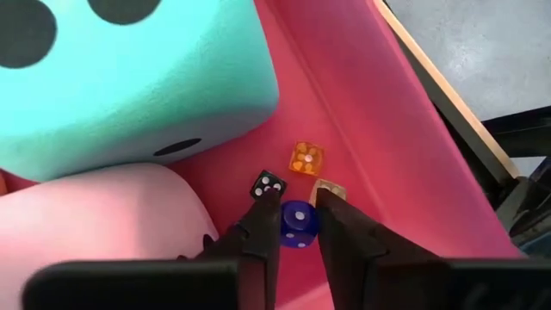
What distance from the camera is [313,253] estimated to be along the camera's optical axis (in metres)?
0.137

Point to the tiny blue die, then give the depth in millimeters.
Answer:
[300, 221], 98 millimeters

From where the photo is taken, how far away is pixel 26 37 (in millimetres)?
60

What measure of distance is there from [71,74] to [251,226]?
5.4cm

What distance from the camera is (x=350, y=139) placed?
13.5 centimetres

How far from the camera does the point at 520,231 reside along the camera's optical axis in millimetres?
111

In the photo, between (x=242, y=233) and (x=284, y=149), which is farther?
(x=284, y=149)

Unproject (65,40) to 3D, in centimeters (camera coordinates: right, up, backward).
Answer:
(-4.6, 2.5, -6.1)

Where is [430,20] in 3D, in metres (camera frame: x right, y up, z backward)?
(0.565, 0.481, -1.001)

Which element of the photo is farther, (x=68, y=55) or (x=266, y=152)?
(x=266, y=152)

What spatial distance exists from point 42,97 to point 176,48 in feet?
0.104

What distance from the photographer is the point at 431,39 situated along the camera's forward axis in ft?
3.283

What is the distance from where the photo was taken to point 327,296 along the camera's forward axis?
0.136 metres

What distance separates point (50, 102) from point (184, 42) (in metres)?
0.033

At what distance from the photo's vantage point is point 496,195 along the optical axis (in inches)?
4.78

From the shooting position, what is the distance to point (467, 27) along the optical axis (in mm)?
1001

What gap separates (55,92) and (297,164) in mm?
95

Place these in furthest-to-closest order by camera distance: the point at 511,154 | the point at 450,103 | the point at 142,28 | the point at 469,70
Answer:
1. the point at 469,70
2. the point at 511,154
3. the point at 450,103
4. the point at 142,28
